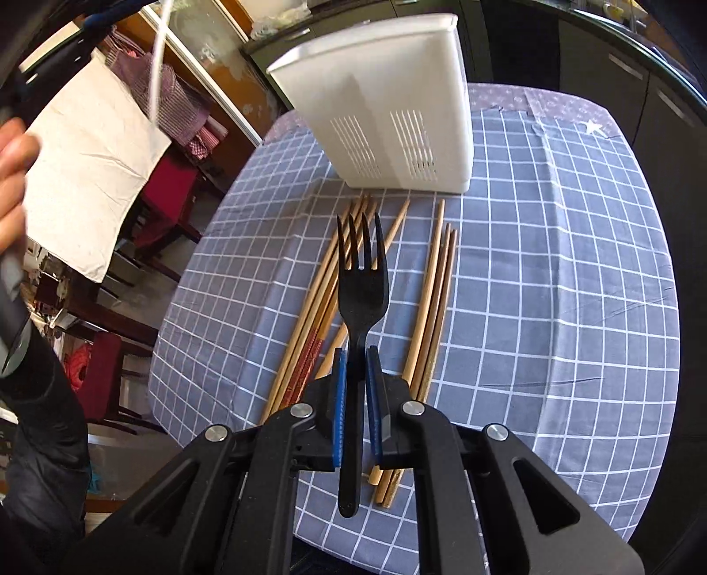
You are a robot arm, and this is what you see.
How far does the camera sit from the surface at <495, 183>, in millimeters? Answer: 220
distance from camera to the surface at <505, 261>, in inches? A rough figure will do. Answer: 8
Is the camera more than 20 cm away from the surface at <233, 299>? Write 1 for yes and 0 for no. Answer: 1
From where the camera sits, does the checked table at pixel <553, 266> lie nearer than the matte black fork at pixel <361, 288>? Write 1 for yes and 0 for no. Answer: 0
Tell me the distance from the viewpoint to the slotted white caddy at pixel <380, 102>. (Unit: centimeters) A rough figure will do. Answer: 16
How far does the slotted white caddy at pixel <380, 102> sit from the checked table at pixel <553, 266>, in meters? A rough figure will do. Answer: 0.18
